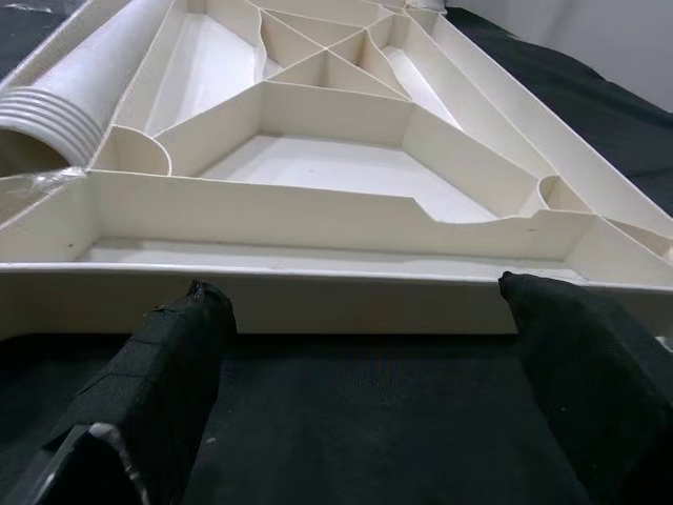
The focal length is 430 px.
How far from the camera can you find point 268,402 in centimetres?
14.1

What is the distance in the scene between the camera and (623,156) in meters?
0.39

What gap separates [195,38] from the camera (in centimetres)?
35.6

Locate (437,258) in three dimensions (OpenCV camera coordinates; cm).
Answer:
(4.5, 0.2, 21.3)

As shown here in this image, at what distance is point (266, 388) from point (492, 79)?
0.32 m

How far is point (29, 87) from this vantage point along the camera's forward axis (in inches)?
6.76

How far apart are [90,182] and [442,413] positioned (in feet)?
0.50

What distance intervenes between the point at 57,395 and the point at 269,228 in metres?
0.10

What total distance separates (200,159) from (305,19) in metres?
0.21

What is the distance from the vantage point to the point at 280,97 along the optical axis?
10.11 inches

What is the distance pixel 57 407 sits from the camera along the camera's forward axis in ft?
0.42

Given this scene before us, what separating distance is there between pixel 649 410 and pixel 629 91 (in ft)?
2.24

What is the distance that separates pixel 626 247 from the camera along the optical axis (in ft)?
0.69

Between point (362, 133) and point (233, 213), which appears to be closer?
point (233, 213)

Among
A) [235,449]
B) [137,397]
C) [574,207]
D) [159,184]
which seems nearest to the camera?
[137,397]

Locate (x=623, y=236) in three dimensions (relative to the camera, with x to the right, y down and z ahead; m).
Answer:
(0.134, -0.008, 0.210)

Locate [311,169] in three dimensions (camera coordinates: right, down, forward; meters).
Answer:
(-0.019, -0.048, 0.250)

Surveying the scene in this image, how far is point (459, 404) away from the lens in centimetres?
15.6

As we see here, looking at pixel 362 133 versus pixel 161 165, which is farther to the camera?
pixel 362 133

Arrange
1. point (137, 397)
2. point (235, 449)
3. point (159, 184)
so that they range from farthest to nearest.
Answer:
point (159, 184) → point (235, 449) → point (137, 397)

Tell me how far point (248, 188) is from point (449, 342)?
102 millimetres

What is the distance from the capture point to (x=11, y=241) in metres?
0.13

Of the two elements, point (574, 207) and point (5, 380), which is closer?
point (5, 380)
